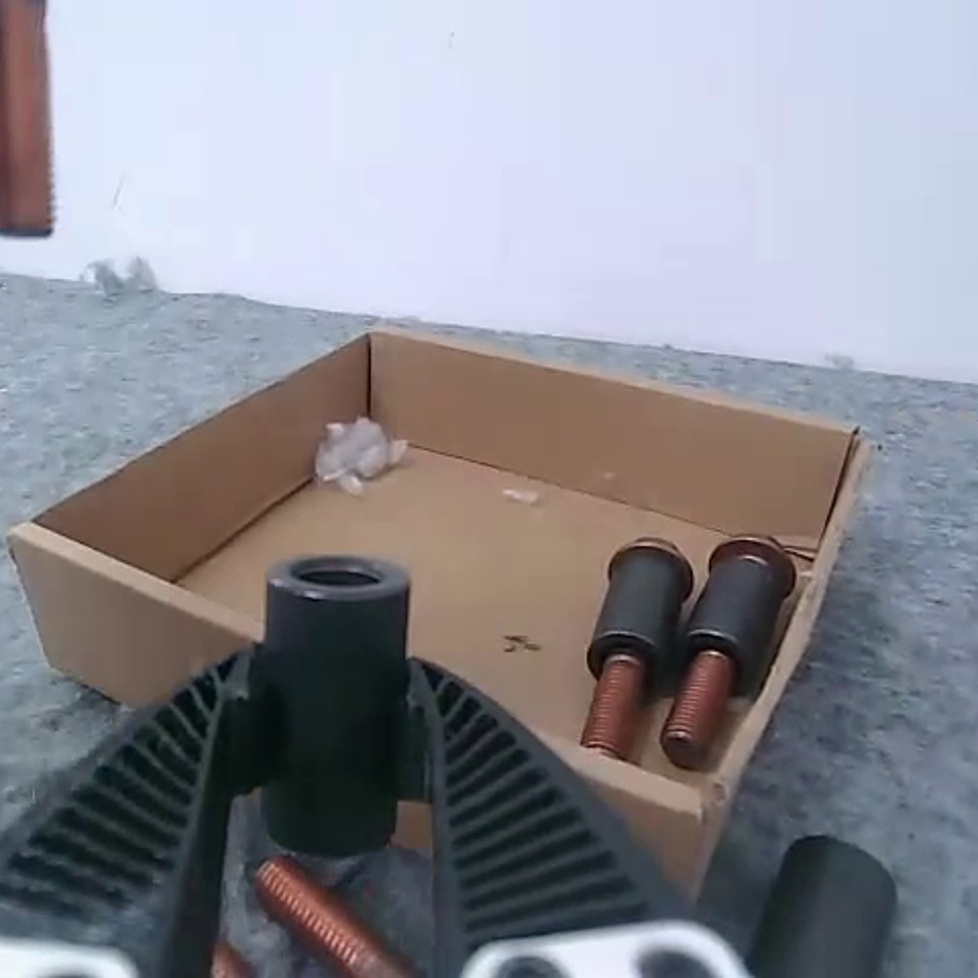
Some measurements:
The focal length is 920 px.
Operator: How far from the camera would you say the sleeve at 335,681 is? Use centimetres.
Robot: 11.7 centimetres.
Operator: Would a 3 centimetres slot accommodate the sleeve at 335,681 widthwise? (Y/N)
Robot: Y.
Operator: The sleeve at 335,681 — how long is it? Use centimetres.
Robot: 4.0 centimetres.
